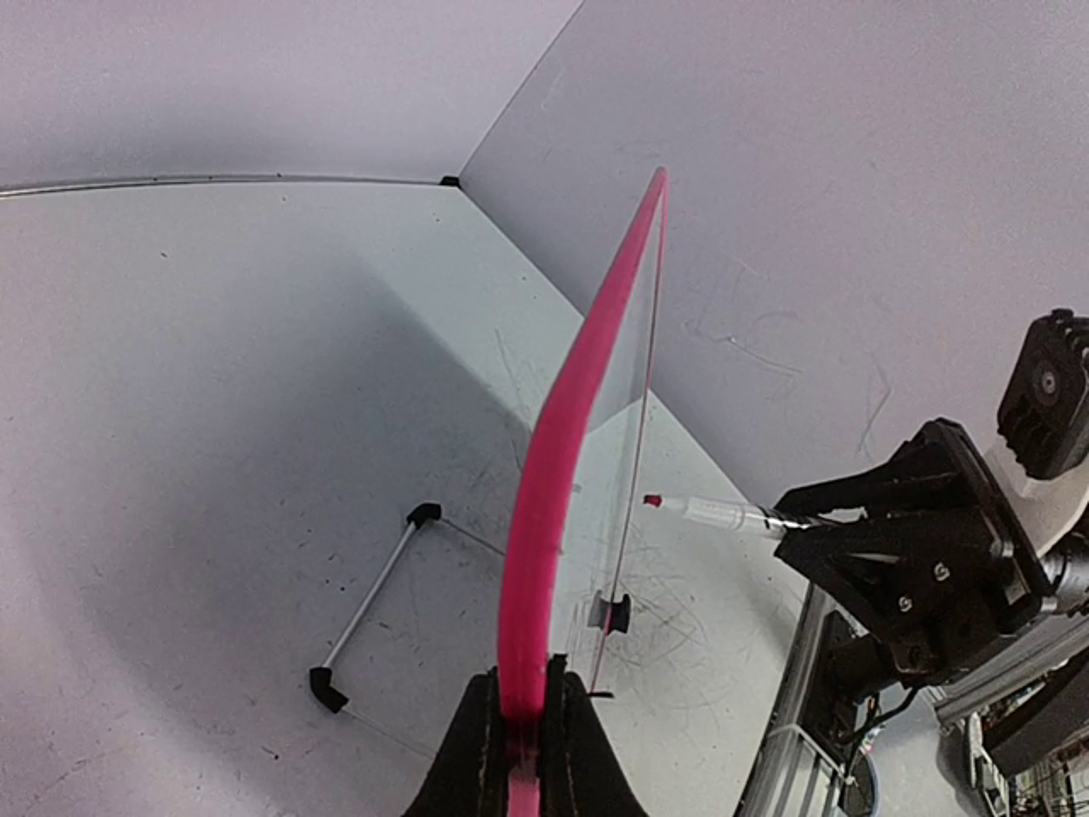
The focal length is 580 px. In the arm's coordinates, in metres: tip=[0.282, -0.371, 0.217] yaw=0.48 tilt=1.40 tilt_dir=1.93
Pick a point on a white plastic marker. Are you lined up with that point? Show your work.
White plastic marker: at (742, 518)
Going straight down, the gripper lands at: (270, 814)
Error right in the image ≈ 0.084 m
Error up in the image ≈ 0.077 m
Image right, in the arm's axes = (cos(yaw), sin(yaw)) = (cos(0.48), sin(0.48)) = (0.887, 0.462)
Image up, in the arm's axes = (-sin(yaw), cos(yaw)) = (-0.462, 0.887)
Move = error right × image right + error up × image up = 0.084 × (0.887, 0.462) + 0.077 × (-0.462, 0.887) = (0.039, 0.107) m
New position = tip + move = (0.282, -0.371) + (0.039, 0.107) = (0.321, -0.264) m
Length of the move = √(0.039² + 0.107²) = 0.114 m
Lined up (within 0.02 m)? 0.114 ≥ 0.02, so no
